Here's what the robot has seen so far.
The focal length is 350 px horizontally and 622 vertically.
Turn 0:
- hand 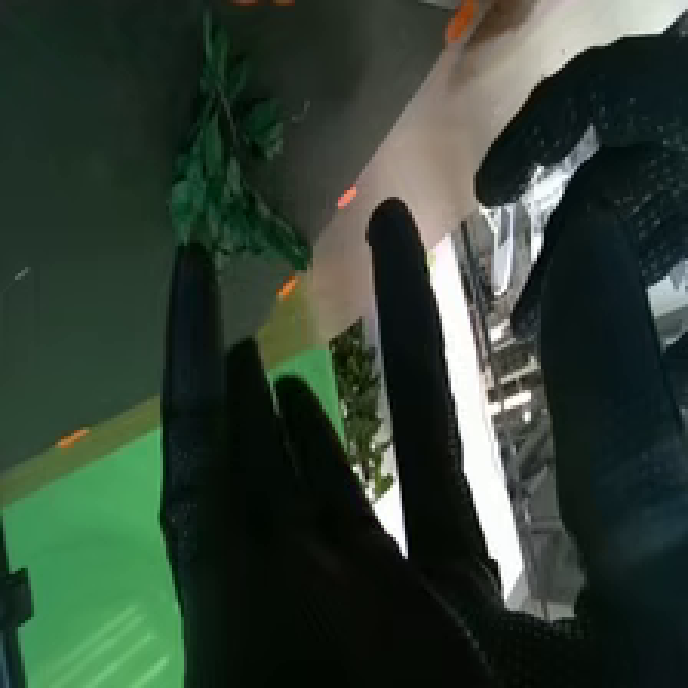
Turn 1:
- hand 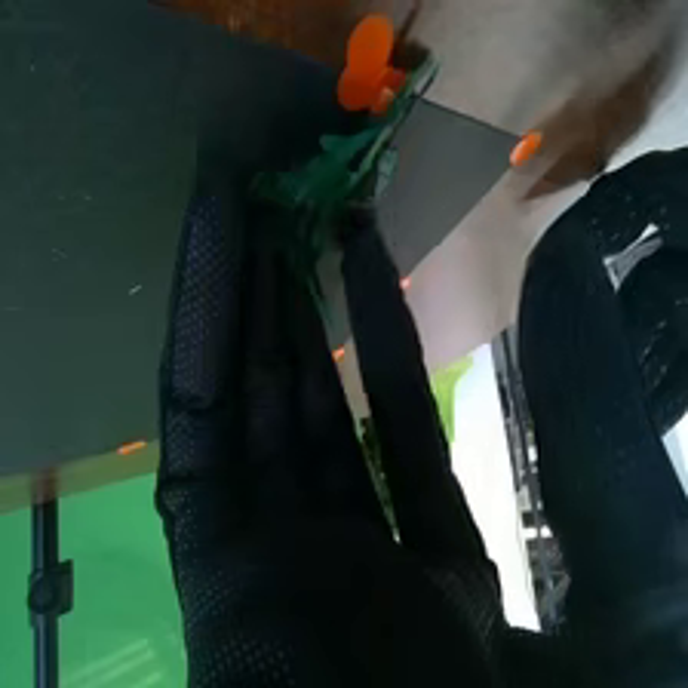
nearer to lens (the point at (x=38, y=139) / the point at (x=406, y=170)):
point at (x=38, y=139)
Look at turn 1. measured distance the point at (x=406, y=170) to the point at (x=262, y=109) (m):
0.068
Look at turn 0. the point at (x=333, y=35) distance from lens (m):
0.122
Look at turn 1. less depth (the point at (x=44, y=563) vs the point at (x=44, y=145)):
point at (x=44, y=145)
